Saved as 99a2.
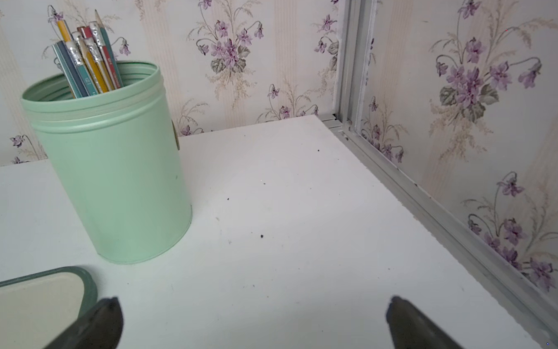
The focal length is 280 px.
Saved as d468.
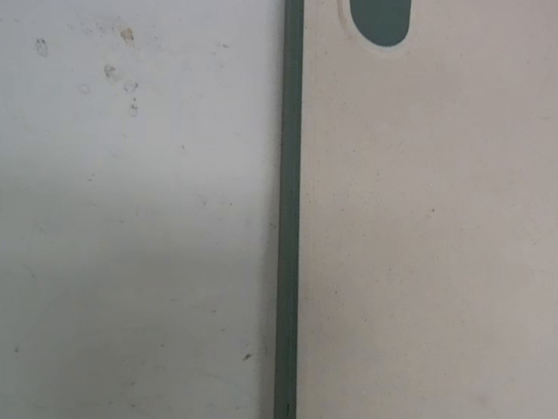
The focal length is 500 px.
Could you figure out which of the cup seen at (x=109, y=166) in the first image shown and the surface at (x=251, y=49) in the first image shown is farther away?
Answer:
The surface at (x=251, y=49) in the first image shown is further away.
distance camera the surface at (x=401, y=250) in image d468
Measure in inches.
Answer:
7.4 inches, roughly.
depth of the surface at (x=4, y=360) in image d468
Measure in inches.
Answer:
Approximately 6.1 inches.
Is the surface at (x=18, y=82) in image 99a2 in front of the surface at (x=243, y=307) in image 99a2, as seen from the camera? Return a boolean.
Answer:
False
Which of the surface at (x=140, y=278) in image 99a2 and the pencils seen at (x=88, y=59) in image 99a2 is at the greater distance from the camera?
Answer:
The surface at (x=140, y=278) in image 99a2, it's more distant.
